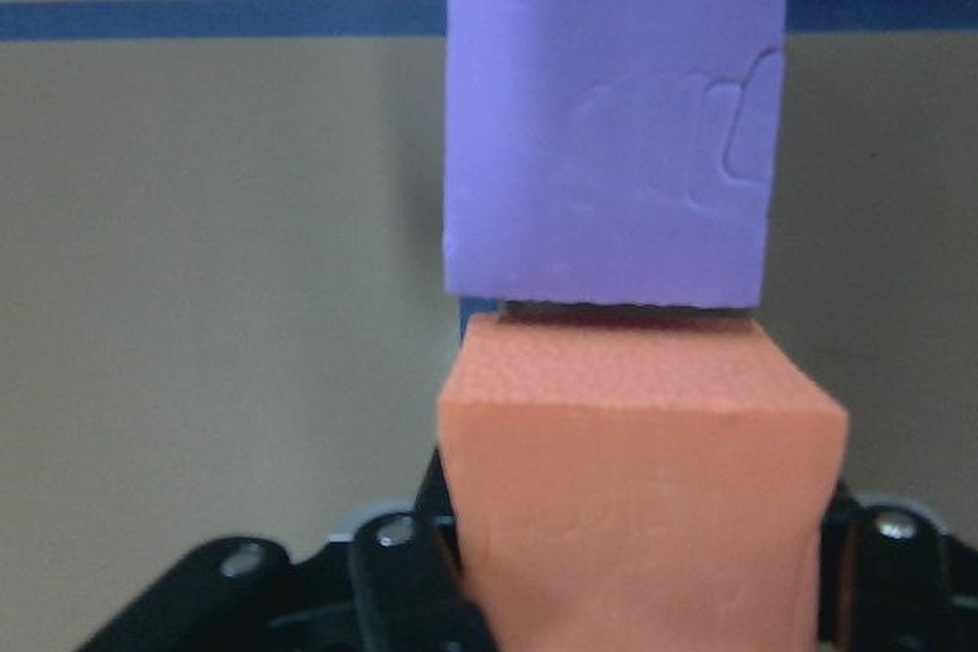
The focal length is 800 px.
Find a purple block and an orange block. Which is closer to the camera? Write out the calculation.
Purple block: pixel (611, 133), depth ≈ 14.0 cm
Orange block: pixel (636, 484), depth ≈ 11.7 cm
Comparison: 11.7 < 14.0
Closer: orange block
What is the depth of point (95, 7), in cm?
20.3
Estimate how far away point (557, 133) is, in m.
0.14
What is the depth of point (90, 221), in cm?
21.3
